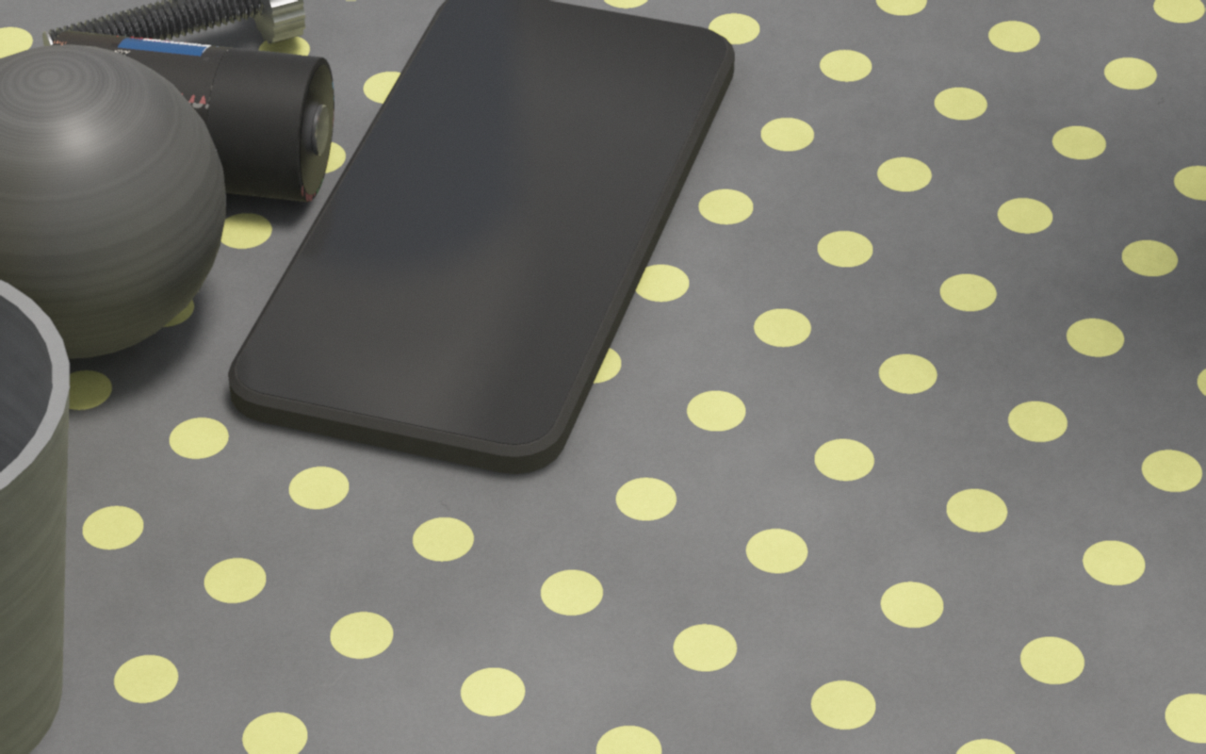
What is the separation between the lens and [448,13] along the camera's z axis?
0.77 meters

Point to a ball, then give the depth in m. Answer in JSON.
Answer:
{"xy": [104, 194], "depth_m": 0.645}

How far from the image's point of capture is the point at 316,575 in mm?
641

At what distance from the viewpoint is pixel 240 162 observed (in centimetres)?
71.0

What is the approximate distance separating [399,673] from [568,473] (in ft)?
0.21

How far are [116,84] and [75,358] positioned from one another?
0.07 meters

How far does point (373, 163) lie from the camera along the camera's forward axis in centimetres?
72.5

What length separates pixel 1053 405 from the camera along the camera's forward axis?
675 millimetres

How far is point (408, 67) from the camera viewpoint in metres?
0.75

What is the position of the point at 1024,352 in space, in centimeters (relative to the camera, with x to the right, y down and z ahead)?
(9.1, -0.5, 68.8)

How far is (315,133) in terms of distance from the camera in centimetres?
71.5

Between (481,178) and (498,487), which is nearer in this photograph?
(498,487)

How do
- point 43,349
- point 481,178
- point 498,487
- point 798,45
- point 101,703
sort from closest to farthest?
1. point 43,349
2. point 101,703
3. point 498,487
4. point 481,178
5. point 798,45

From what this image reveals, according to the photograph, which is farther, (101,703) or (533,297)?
(533,297)

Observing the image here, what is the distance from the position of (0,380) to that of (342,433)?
0.09 metres

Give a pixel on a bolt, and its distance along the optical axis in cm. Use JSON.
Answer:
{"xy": [195, 18], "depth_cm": 75.8}

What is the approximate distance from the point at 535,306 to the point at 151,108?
0.09 meters

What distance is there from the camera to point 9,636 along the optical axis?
1.889 ft

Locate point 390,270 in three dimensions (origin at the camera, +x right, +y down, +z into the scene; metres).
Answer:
(-0.047, -0.024, 0.698)
